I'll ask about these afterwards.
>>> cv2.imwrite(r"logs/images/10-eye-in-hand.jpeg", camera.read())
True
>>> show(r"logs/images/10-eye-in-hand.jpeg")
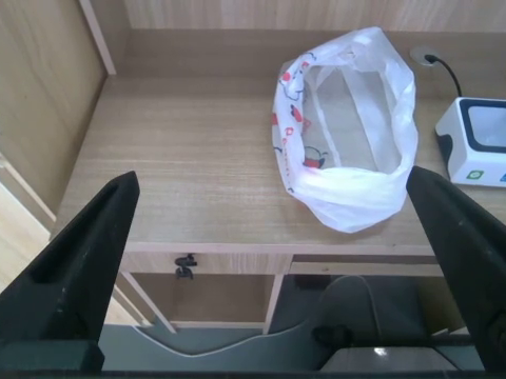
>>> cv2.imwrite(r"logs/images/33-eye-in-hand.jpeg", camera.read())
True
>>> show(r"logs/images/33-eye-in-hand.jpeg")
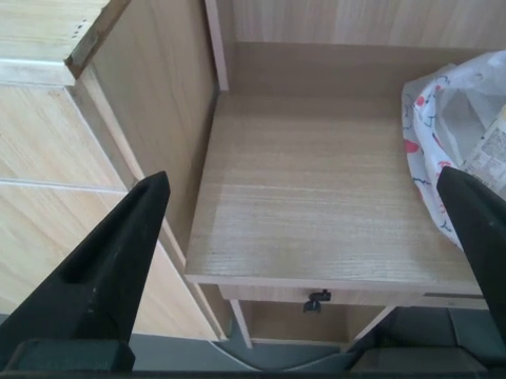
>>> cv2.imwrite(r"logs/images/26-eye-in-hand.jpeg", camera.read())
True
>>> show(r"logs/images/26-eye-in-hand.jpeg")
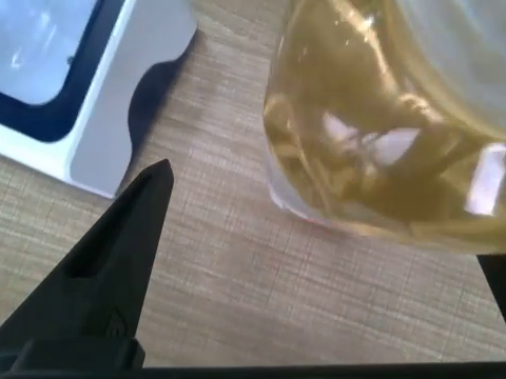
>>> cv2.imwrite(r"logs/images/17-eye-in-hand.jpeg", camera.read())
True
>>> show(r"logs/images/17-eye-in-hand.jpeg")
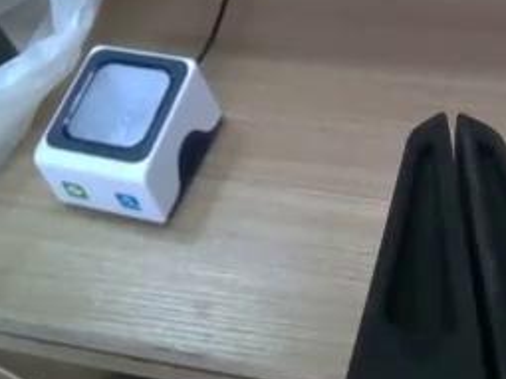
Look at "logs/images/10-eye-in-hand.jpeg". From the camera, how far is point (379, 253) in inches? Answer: 17.6
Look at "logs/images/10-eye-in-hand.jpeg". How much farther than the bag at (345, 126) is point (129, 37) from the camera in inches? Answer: 4.7
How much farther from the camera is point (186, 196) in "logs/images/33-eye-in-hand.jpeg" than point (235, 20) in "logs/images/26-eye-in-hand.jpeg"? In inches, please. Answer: 11.8
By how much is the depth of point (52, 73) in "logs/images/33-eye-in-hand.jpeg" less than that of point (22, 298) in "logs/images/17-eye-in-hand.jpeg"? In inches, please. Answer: 10.0
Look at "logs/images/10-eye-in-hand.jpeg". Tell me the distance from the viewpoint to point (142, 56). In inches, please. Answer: 24.9
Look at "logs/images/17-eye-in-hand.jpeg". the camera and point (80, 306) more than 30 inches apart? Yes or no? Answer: No
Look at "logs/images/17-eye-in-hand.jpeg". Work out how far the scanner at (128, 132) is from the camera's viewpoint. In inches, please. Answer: 18.8
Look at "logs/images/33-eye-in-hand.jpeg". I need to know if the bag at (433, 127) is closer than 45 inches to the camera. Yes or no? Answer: Yes
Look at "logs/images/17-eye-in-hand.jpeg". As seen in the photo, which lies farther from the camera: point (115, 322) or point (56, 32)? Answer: point (56, 32)
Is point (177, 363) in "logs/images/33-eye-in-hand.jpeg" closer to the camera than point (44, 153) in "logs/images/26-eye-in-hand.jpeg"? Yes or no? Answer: No
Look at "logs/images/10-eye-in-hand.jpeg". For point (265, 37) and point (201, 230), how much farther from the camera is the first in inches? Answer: 9.5
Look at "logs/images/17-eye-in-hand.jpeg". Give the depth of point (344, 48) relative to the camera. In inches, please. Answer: 21.8
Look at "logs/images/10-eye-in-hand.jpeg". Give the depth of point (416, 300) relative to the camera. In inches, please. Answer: 43.2
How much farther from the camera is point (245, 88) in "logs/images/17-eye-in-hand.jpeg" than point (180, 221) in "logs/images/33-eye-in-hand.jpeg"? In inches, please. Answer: 3.0
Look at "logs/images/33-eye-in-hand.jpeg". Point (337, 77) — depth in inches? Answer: 23.8
